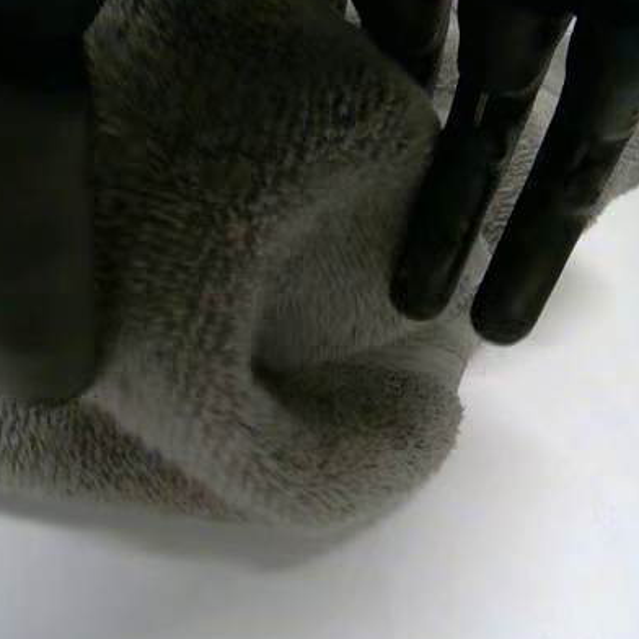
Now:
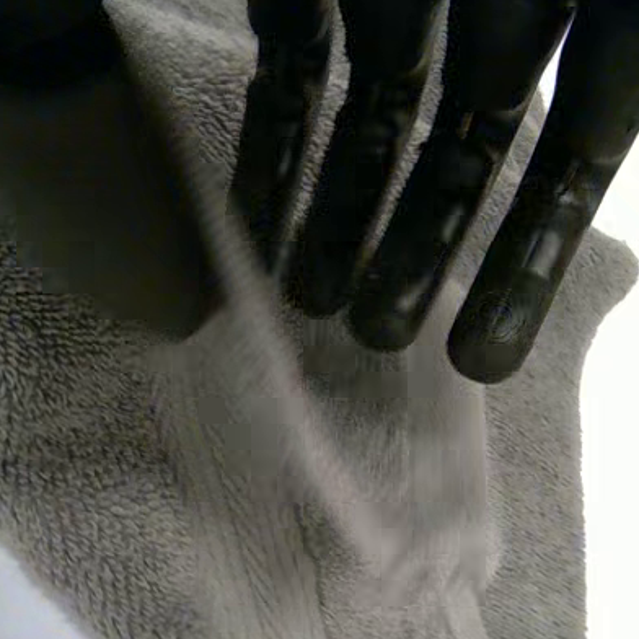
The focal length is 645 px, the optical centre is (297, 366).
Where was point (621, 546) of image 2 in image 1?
out of view
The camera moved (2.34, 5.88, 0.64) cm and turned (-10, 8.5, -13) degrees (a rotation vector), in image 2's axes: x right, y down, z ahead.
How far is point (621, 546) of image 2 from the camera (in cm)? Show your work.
Same point in image 1: out of view, so can't triangulate
Depth by eye: about 37.2 cm
